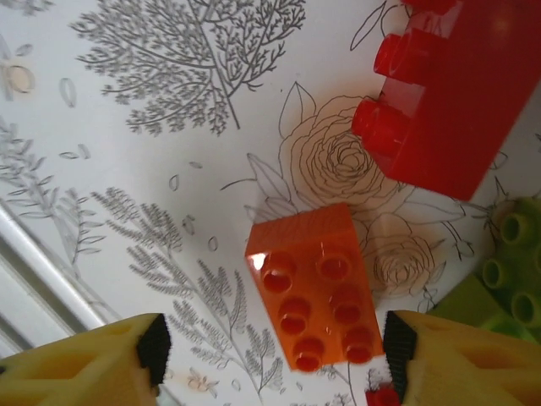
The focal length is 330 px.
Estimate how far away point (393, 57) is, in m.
0.069
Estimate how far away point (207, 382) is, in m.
0.143
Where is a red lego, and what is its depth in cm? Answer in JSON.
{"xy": [462, 68], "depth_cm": 5.9}
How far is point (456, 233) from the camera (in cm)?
10.6
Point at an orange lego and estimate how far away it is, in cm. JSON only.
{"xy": [303, 257], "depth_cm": 9.2}
